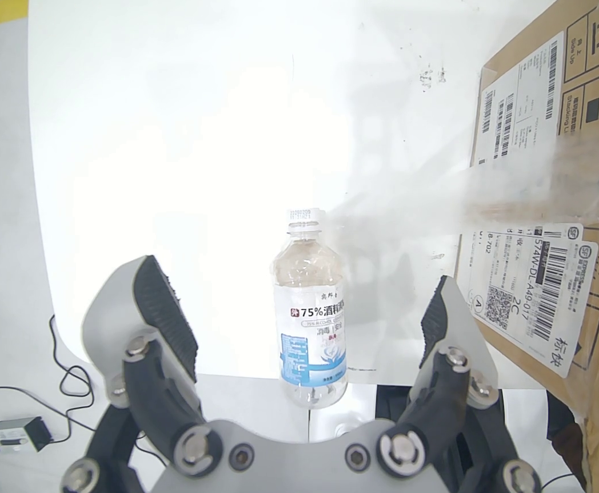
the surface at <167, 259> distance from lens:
29 cm
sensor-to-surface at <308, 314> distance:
21 cm
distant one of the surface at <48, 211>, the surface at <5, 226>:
the surface at <5, 226>
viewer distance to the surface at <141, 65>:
26 cm
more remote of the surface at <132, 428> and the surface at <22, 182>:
the surface at <22, 182>
